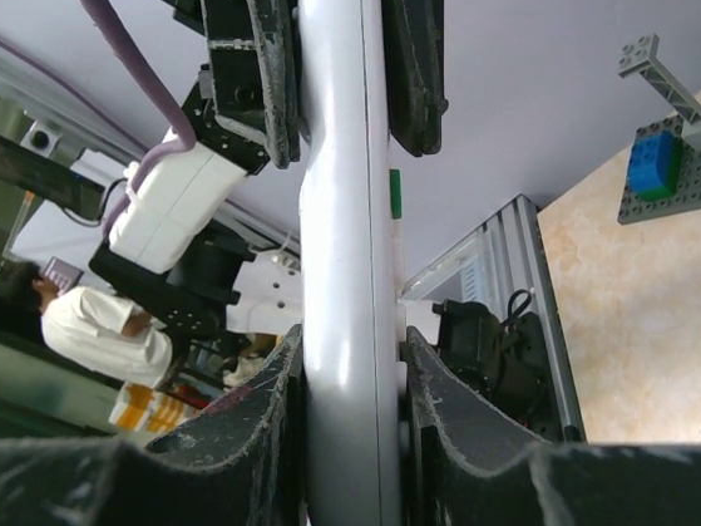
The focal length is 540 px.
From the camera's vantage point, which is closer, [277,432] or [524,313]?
[277,432]

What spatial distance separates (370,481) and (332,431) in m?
0.011

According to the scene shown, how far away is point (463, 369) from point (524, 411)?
0.347 ft

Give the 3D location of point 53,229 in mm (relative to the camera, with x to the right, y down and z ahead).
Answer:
(-1705, -195, 3178)

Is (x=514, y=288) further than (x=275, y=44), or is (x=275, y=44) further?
(x=514, y=288)

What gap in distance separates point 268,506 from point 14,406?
493.5 cm

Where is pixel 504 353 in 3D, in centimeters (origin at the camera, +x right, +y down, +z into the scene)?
(16.0, 9.3, 55.5)

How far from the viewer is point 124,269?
1.469 ft

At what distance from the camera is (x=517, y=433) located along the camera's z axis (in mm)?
78

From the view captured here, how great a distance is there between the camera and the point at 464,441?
0.074 metres

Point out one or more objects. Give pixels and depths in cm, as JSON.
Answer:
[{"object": "slim white plastic remote control", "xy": [344, 206], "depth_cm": 10.3}]

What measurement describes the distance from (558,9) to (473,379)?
1.353 ft

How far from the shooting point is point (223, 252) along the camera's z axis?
0.498 m

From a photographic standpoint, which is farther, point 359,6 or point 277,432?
point 359,6

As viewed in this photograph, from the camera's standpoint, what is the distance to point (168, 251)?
438mm

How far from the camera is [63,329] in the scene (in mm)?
2686

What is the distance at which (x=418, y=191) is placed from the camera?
2.580 feet

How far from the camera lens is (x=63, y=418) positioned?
4.299 metres
